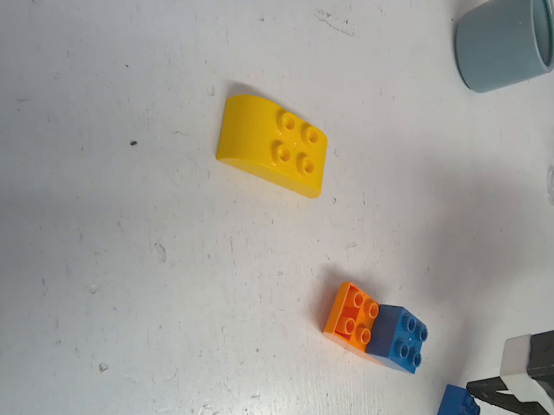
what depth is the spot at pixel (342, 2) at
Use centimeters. 26.7 centimeters.
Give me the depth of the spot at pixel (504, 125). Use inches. 17.0 inches.
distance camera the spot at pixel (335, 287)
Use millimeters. 242 millimeters.
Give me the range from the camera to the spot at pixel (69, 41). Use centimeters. 16.5 centimeters.
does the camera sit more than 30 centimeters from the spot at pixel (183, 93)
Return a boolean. False
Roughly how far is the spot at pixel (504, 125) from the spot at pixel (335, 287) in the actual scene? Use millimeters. 344 millimeters.
